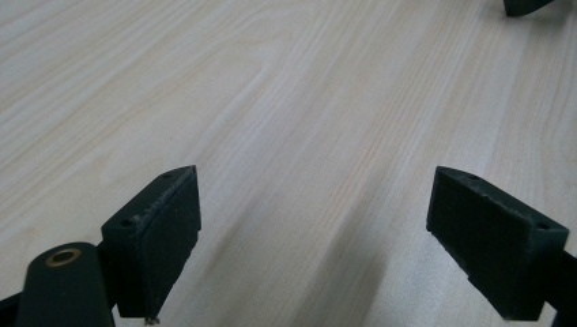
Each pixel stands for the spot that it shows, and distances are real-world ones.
The distance separating the spot at pixel column 437, row 91 and the spot at pixel column 225, row 131 is roughly 11.7 cm.
The distance between the lens and the spot at pixel column 234, row 243 is 12.0 cm.
From the viewpoint of this photo, the spot at pixel column 330, row 90 is 15.8 cm away.
The scene depth at the spot at pixel column 437, row 91 is 16.2 cm.
Seen from the camera, of the spot at pixel column 414, row 286 and the spot at pixel column 225, row 131 the further one is the spot at pixel column 225, row 131.
